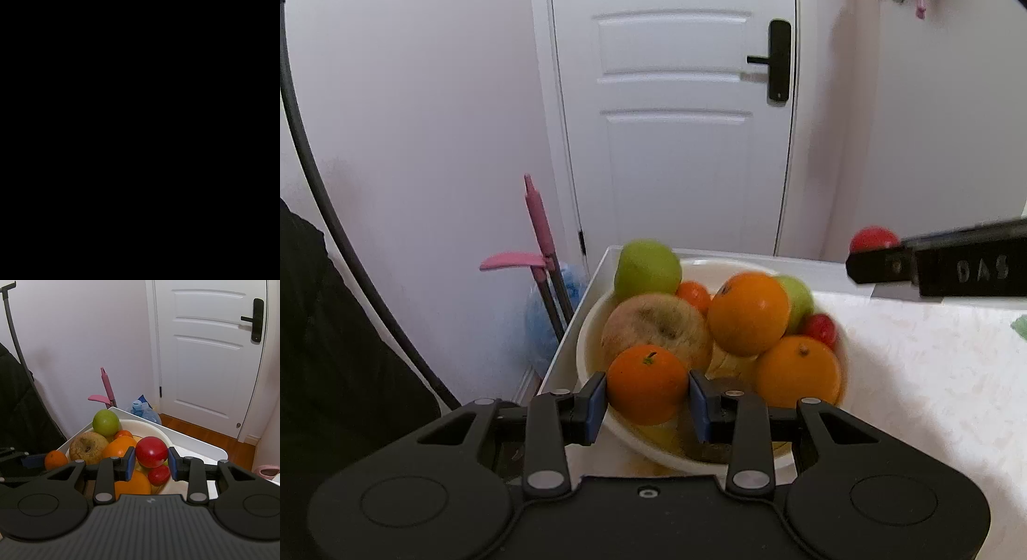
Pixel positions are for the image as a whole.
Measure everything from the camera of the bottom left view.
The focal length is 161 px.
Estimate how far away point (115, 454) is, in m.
0.209
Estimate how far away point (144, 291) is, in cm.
91.3
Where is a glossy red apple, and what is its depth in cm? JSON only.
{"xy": [151, 451], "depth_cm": 13.0}
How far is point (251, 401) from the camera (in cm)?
97.8
